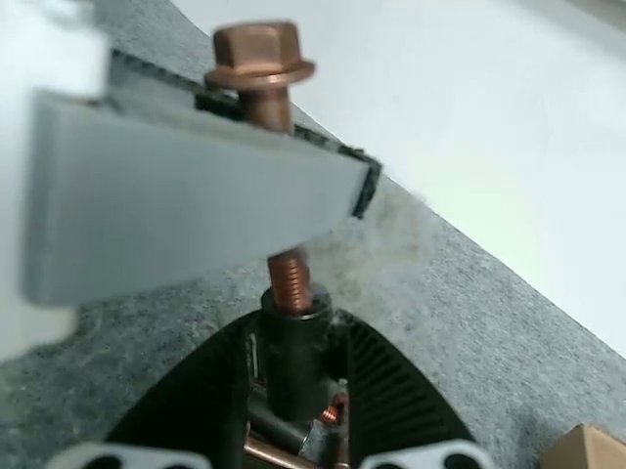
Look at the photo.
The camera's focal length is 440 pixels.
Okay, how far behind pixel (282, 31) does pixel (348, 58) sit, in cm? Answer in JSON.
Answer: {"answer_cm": 40}
